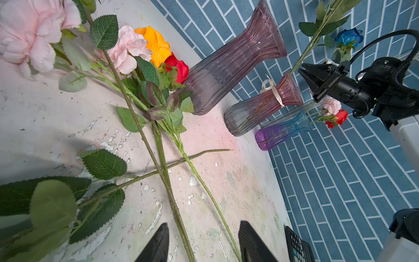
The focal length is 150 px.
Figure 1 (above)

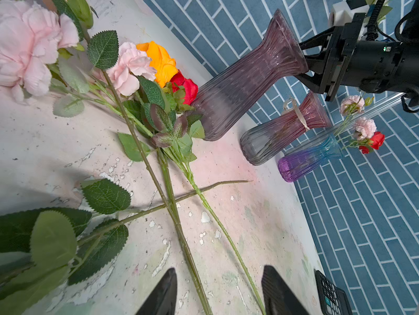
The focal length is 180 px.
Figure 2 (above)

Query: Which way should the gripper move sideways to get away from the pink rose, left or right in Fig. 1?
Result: right
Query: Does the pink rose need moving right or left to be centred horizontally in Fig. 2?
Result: right
